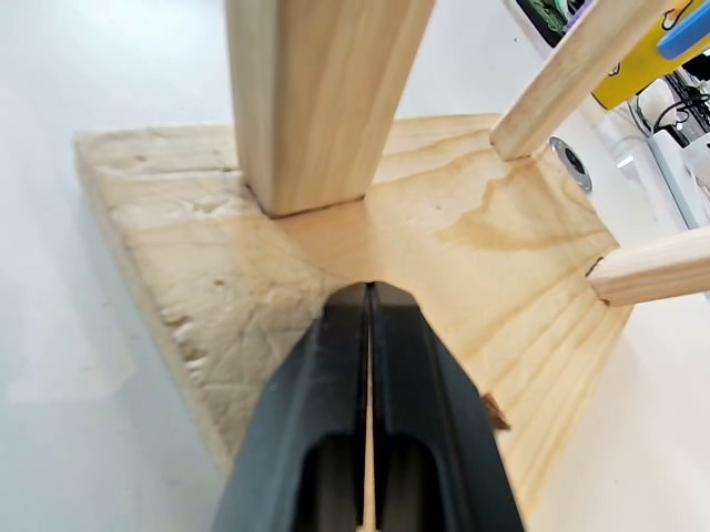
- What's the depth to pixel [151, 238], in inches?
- 3.3in
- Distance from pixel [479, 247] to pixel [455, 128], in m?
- 0.073m
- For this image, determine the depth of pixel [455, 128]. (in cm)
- 17.7cm
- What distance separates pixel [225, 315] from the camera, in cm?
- 8.5cm
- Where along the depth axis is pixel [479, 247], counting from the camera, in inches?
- 5.7in
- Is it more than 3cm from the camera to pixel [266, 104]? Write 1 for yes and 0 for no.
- 1
